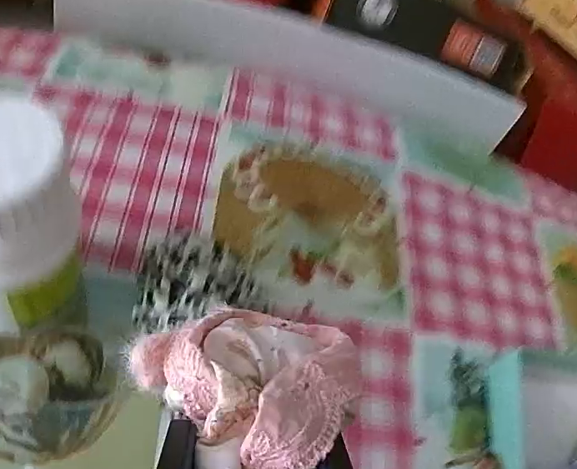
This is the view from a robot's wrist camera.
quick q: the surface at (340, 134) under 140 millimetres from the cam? no
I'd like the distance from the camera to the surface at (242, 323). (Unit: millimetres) 126 millimetres
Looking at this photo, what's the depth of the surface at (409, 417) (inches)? 9.6 inches
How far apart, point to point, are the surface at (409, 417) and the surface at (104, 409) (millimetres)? 149 millimetres
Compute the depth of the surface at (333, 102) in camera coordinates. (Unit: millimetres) 363 millimetres
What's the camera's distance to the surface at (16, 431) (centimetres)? 18.1 centimetres
